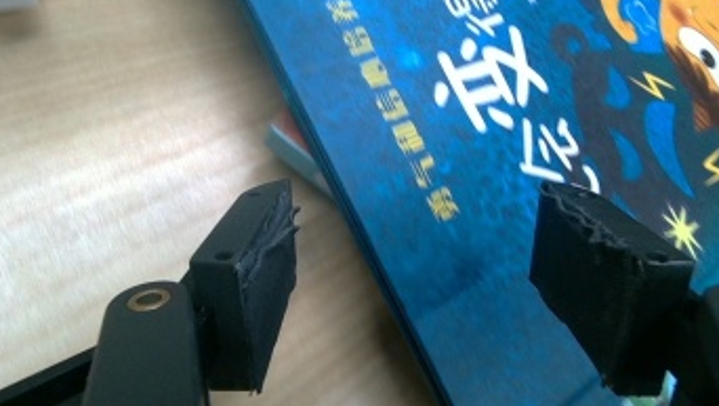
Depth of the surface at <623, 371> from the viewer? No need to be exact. 7 centimetres
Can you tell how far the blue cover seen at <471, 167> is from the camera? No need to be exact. 12 centimetres
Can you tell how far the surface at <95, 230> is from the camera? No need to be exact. 11 centimetres
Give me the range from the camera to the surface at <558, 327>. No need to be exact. 10 centimetres
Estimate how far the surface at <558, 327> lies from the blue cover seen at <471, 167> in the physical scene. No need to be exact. 4 centimetres
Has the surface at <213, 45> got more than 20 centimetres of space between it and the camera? Nope
